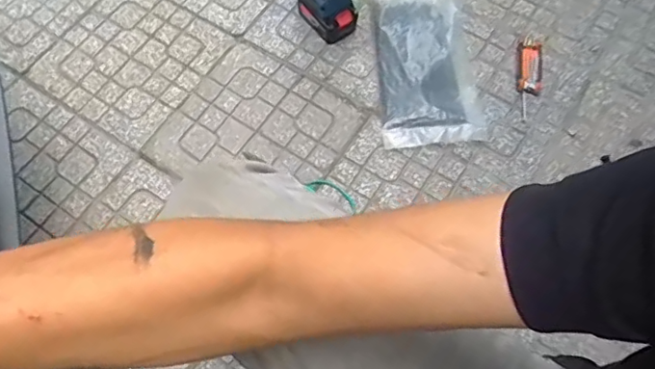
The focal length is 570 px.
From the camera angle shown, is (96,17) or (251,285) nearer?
(251,285)

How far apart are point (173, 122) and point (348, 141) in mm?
313

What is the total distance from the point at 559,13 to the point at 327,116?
1.582 ft

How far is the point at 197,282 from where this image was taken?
0.296 metres

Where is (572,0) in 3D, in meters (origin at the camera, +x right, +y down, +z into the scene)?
(0.462, -0.348, 1.090)

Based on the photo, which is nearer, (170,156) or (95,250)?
(95,250)

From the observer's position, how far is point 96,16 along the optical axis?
42.96 inches

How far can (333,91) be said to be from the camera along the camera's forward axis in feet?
3.405

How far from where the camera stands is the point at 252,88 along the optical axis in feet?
3.381

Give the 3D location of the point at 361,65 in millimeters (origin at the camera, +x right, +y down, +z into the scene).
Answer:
(62, -218, 1046)

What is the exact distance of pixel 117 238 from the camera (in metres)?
0.303

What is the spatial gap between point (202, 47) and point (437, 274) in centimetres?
90.1

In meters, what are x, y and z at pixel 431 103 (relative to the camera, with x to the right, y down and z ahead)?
(0.178, -0.140, 0.991)

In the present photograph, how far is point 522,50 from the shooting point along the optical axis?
1040 mm

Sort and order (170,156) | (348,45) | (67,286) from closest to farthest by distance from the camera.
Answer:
(67,286)
(170,156)
(348,45)

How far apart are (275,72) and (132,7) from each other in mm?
329

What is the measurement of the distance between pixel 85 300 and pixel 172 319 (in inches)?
1.78

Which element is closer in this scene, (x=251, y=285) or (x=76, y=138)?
(x=251, y=285)

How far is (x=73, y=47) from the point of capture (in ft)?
3.486

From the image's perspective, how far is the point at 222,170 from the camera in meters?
0.442

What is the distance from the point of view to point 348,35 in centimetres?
108.1

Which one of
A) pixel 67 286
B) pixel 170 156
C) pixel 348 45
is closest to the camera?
pixel 67 286

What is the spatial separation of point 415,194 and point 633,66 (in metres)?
0.457
